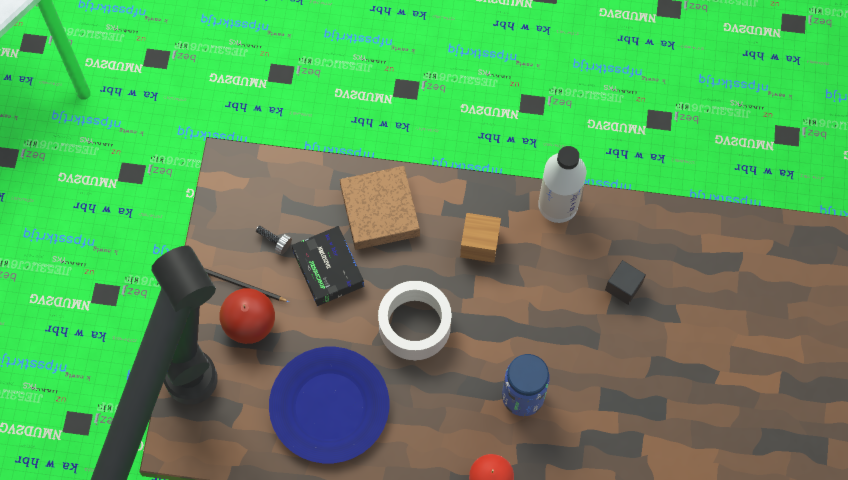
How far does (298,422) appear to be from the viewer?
2.24 metres

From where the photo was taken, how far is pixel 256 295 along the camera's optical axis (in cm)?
224.2

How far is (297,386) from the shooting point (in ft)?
7.40

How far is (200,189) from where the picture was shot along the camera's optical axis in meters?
2.37

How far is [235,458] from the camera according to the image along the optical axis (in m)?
2.22

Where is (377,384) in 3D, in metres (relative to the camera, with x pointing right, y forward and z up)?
(-0.065, 2.250, -0.202)

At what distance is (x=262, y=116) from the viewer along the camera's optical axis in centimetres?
337.9

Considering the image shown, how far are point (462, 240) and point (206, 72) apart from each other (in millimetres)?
1290

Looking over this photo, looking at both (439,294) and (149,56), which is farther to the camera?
(149,56)

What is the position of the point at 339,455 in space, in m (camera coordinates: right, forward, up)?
(-0.116, 2.213, -0.296)

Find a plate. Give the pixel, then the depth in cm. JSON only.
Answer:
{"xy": [329, 405], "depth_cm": 224.7}

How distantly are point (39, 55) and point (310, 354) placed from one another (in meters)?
1.45

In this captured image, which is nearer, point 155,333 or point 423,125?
point 155,333

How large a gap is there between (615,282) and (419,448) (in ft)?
1.19

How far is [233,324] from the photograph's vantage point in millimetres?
2227

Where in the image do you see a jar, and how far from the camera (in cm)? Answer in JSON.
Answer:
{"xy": [525, 385], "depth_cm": 214.4}

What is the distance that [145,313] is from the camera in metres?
3.22

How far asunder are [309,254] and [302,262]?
16 millimetres

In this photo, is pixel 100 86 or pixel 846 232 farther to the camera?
pixel 100 86
